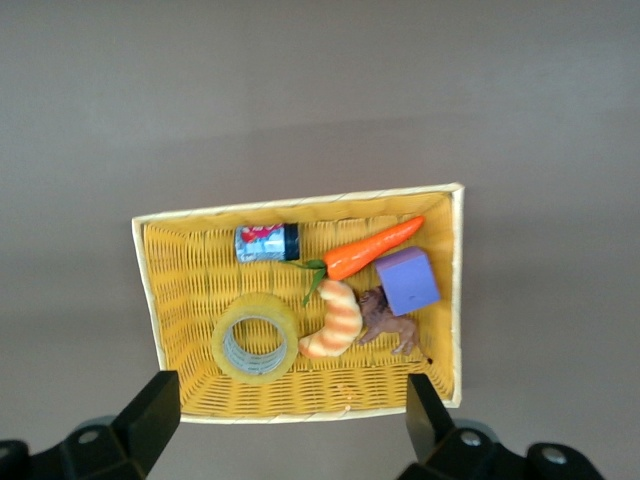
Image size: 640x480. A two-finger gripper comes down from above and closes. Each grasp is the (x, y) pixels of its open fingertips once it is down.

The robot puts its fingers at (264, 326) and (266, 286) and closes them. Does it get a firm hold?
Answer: Yes

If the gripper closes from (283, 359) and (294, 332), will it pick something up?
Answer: No

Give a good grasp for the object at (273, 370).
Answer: [[274, 341], [303, 351]]

